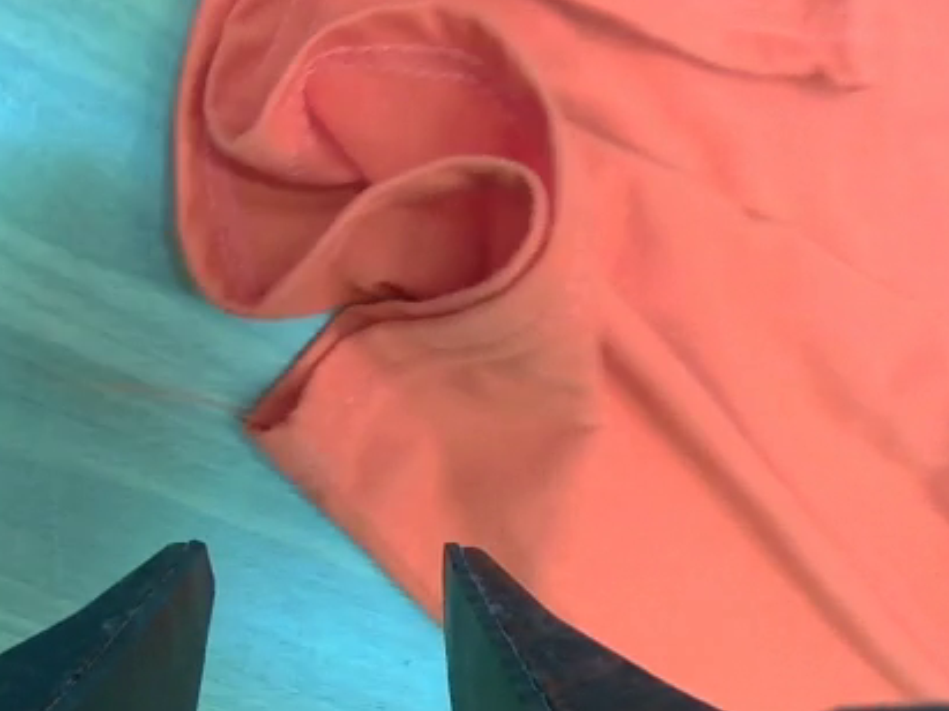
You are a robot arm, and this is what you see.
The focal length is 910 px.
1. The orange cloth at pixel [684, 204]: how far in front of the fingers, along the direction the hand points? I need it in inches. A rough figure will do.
about 5 inches
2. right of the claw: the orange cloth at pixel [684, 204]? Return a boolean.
true
